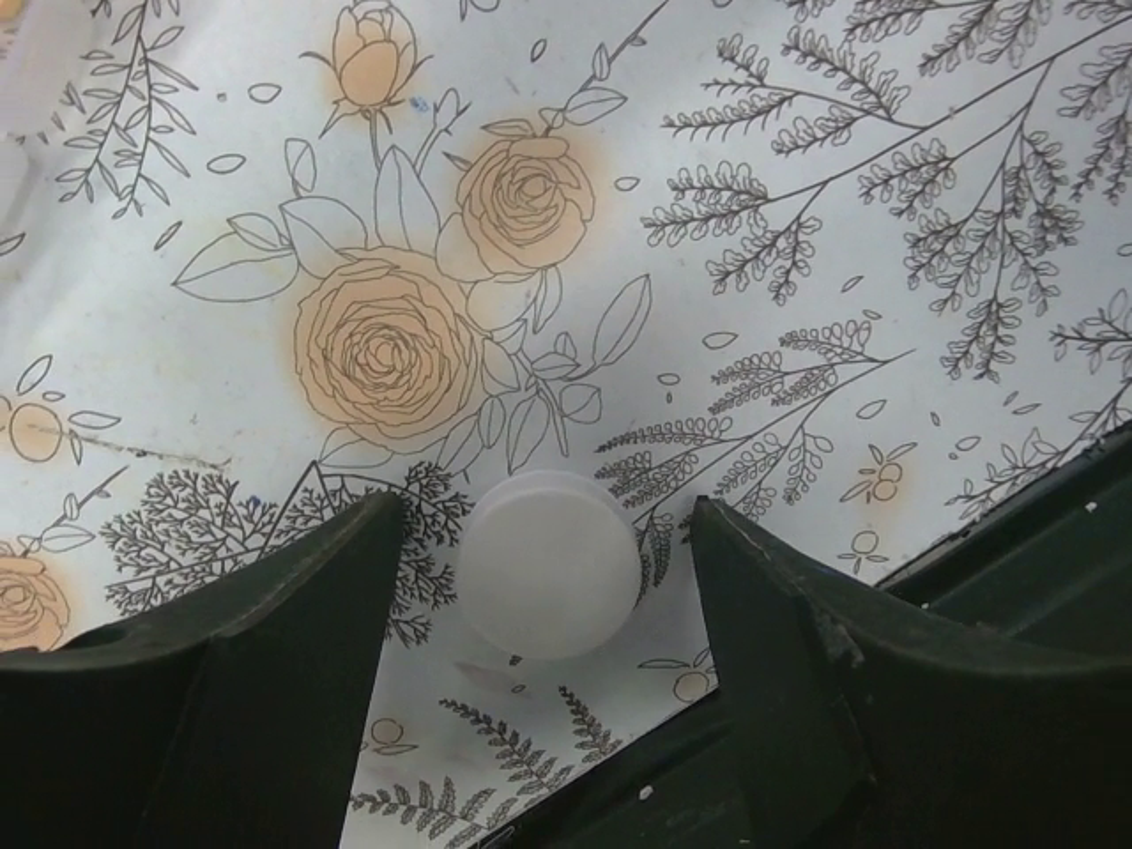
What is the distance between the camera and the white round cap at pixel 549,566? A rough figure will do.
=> 15 cm.
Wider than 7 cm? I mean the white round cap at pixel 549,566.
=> No.
